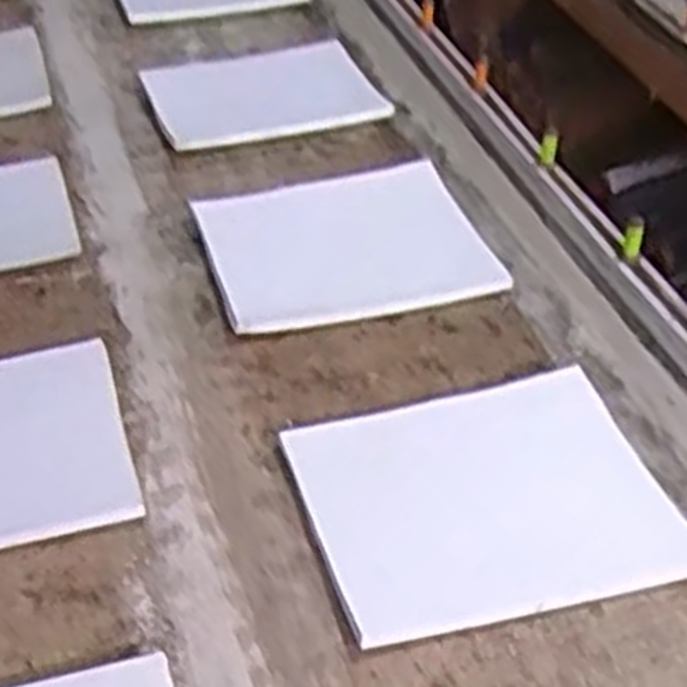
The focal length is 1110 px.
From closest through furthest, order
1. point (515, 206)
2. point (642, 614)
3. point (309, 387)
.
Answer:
point (642, 614) → point (309, 387) → point (515, 206)

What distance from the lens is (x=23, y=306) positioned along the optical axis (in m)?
1.029

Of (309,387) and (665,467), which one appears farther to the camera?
(309,387)

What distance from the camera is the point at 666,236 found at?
6.069 ft

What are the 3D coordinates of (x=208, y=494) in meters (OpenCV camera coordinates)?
(-0.107, 0.119, 0.862)

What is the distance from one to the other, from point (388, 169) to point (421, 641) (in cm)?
60.6

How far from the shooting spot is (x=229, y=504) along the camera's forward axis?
853 mm

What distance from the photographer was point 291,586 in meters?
0.786

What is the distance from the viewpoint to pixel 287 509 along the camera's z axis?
2.758ft

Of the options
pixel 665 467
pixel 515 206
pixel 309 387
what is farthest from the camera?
pixel 515 206

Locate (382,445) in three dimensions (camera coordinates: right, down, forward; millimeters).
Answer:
(31, 83, 895)

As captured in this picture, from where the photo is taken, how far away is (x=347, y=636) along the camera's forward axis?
753 mm

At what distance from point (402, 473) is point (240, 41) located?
2.511 feet

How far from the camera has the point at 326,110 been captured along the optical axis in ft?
4.234

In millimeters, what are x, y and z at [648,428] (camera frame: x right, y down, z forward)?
(245, 70, 916)

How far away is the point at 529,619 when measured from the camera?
767 millimetres

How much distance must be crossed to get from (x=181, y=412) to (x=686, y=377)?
422mm

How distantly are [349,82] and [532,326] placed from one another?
45.0 centimetres

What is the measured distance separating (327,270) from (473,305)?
5.52 inches

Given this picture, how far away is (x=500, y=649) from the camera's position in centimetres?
74.7

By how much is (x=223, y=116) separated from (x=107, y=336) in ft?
1.236
